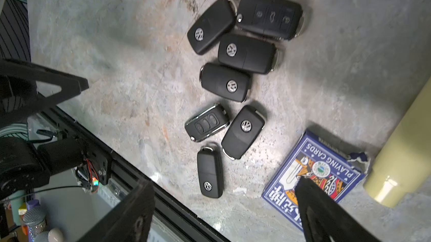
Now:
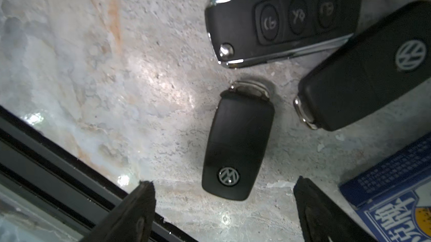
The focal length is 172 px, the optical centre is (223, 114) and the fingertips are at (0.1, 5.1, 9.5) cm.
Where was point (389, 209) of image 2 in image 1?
[274, 193]
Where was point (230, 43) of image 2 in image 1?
[192, 136]
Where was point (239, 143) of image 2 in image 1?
[207, 170]
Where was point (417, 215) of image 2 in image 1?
[288, 195]
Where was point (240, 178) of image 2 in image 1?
[212, 186]
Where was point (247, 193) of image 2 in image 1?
[219, 193]
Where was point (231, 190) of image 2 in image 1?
[211, 192]
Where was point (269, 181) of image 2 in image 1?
[233, 189]
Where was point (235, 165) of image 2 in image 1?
[208, 180]
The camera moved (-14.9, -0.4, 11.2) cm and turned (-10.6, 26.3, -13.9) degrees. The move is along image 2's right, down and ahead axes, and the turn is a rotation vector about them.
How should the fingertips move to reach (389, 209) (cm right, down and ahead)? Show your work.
Match in image 1: (274, 193)
Lens distortion: small
Corrected for the turn = (274, 193) rotated by (10.6, -26.3, 13.9) degrees = (178, 156)
Disparity in x = 178 − 389 = -211 px
Pixels from centre = 178 − 223 = -45 px
Depth = (focal length × move right − pixels from centre × move ahead) ÷ disparity = (172 × (-14.9) − (-45) × 11.2) ÷ (-211) = (-2562.8 − (-504)) ÷ (-211) = -2058.8 ÷ (-211) = 9.8 cm
Right of the camera ≈ 9.5 cm
Down from the camera ≈ 5.1 cm
From the fingertips = (right, down, depth) − fingertips = (9.5, 5.1, 9.8) − (0.1, 5.1, 9.5) = (9.4, 0.0, 0.3) cm
Is that point where the fingertips would close? no
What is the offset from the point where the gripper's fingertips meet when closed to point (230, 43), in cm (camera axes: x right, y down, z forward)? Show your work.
Match in image 1: (192, 136)
Lens distortion: small
Corrected for the turn = (192, 136) rotated by (10.6, -26.3, 13.9) degrees = (95, 84)
Disparity in x = 95 − 230 = -135 px
Pixels from centre = 95 − 223 = -128 px
Depth = (focal length × move right − pixels from centre × move ahead) ÷ disparity = (172 × (-14.9) − (-128) × 11.2) ÷ (-135) = (-2562.8 − (-1433.6)) ÷ (-135) = -1129.2 ÷ (-135) = 8.4 cm
Right of the camera ≈ 0.3 cm
Down from the camera ≈ -3.2 cm
From the fingertips = (right, down, depth) − fingertips = (0.3, -3.2, 8.4) − (0.1, 5.1, 9.5) = (0.2, -8.3, -1.1) cm
Is that point where the fingertips would close? no
